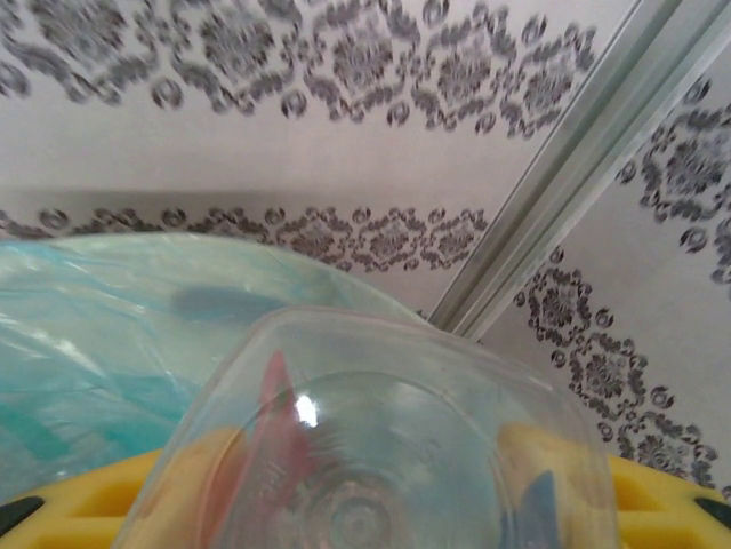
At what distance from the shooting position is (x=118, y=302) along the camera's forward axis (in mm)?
163

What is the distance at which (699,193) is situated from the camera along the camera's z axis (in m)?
0.245

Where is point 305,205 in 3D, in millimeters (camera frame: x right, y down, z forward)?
(-38, -47, 285)

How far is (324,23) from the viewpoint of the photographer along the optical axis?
0.659ft

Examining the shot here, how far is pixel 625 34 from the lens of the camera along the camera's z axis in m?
0.244

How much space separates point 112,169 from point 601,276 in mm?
306

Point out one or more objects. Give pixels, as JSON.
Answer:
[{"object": "clear bottle", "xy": [378, 446]}]

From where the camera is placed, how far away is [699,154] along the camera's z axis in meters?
0.243

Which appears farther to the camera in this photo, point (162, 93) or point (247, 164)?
point (247, 164)

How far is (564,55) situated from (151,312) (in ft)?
0.824

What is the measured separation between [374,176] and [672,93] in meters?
0.174

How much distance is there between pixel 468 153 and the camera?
0.290 meters

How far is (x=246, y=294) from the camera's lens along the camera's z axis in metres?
0.176

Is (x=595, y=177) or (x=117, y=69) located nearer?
(x=117, y=69)

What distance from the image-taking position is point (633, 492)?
6.7 centimetres

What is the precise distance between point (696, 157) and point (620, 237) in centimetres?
6.3

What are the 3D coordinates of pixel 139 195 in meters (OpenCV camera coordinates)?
(-0.123, -0.046, 0.242)

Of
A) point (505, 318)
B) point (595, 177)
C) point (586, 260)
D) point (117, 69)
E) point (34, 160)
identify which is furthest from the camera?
point (505, 318)
